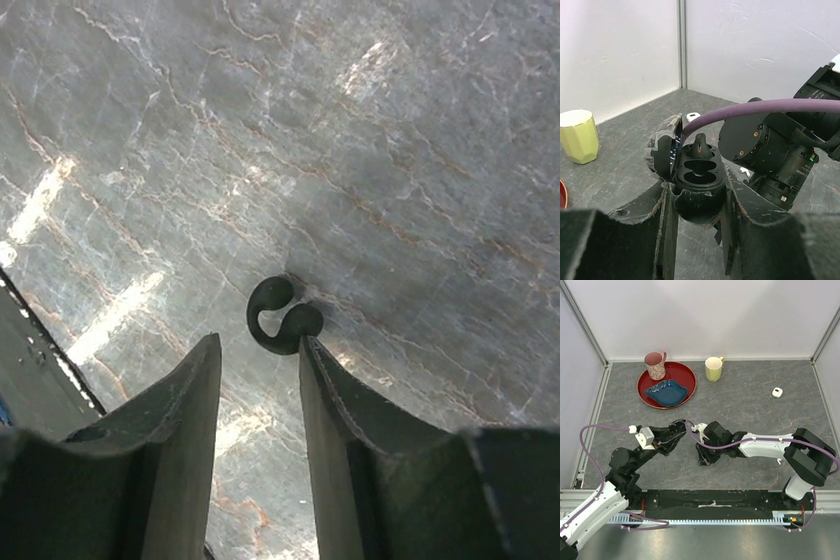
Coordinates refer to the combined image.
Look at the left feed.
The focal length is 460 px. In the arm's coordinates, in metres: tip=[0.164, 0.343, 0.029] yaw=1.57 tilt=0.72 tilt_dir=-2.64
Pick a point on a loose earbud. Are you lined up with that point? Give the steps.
Loose earbud: at (282, 318)
Spot straight below the gripper: (276, 330)
Error right in the picture ≈ 0.002 m
Error up in the picture ≈ 0.004 m
Picture right, in the arm's axes = (cos(yaw), sin(yaw)) = (cos(1.57), sin(1.57)) = (0.001, 1.000)
Picture up, in the arm's axes = (-sin(yaw), cos(yaw)) = (-1.000, 0.001)
Move = error right * picture right + error up * picture up = 0.002 * (0.001, 1.000) + 0.004 * (-1.000, 0.001) = (-0.004, 0.002) m
Target = tip + move = (0.164, 0.343) + (-0.004, 0.002) = (0.160, 0.345) m
Distance to move = sqrt((-0.004)^2 + 0.002^2) = 0.004 m
Lined up (within 0.02 m)? 0.004 < 0.02, so yes
